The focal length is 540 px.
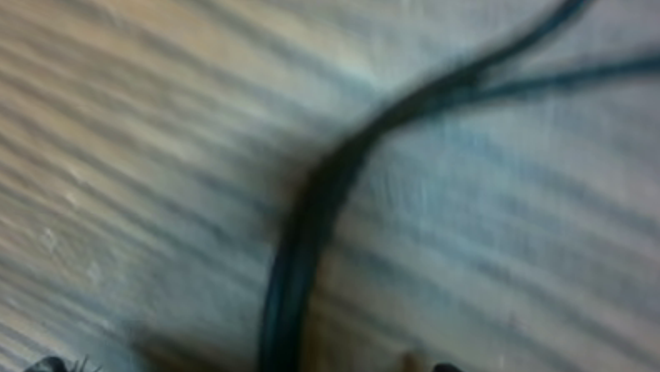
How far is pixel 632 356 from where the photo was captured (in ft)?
0.368

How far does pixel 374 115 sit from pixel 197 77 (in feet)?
0.126

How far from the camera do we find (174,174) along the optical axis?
11.3 cm

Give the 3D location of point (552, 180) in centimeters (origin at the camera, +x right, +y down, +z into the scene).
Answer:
(4.4, -0.1, 11.4)

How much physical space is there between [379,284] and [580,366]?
42mm

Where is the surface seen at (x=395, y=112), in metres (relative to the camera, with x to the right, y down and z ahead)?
(0.013, -0.015, 0.114)

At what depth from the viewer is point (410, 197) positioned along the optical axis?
0.113 m

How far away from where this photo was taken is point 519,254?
0.113m

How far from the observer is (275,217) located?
113mm

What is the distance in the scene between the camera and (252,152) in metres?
0.114

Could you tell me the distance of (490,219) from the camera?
4.46 inches

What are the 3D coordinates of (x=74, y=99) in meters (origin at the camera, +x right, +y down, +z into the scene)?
(-0.057, -0.019, 0.114)

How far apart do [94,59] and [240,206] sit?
4.7cm

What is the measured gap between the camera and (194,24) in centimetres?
11.5

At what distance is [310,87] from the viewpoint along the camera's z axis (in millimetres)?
115

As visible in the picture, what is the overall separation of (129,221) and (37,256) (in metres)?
0.022

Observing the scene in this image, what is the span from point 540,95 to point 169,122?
77mm

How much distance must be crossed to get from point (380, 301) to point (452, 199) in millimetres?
25
